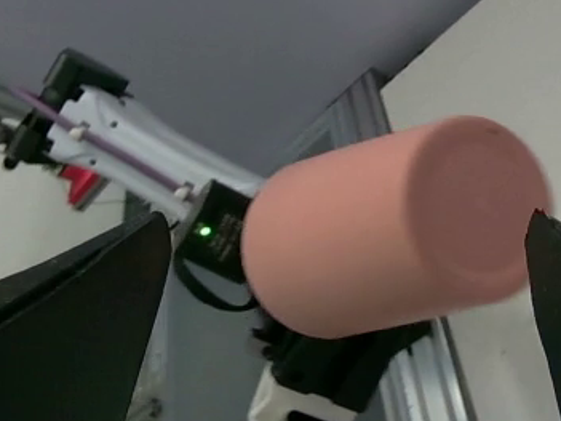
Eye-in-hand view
Input: Can you estimate how far pixel <355, 328> is from pixel <237, 138> (cm)?
Output: 70 cm
Input: Checking: how far is pixel <90, 245> from my camera right now (cm)?
Output: 12 cm
Input: I'd like the distance from the camera to pixel <168, 373>. Measure in cm.
Output: 100 cm
Input: How far apart are pixel <168, 373> and pixel <376, 218> in real space, point to point (cm)?
Output: 86 cm
Input: Estimate the distance between the camera and pixel <409, 165>. Measure in cm.
Output: 19 cm
Input: i need the depth for pixel <160, 152>
Measure in cm.
Output: 53 cm
